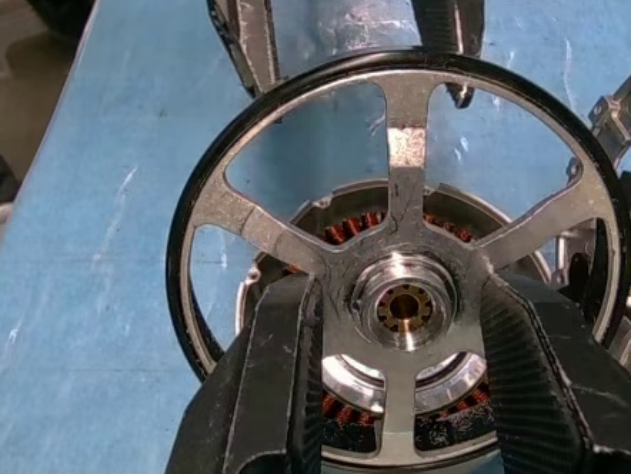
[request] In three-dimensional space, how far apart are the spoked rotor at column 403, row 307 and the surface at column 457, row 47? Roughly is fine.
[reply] roughly 0.07m
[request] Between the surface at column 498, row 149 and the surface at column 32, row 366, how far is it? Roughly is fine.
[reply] roughly 0.19m
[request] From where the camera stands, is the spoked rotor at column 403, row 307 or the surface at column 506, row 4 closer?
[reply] the spoked rotor at column 403, row 307
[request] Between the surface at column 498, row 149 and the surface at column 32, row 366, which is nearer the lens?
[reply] the surface at column 32, row 366
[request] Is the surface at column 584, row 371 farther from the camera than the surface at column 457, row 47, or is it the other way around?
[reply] the surface at column 457, row 47
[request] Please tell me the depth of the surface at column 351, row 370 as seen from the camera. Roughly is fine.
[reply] roughly 0.15m
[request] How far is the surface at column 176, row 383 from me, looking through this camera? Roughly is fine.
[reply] roughly 0.19m
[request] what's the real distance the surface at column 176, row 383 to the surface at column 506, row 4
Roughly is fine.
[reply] roughly 0.24m
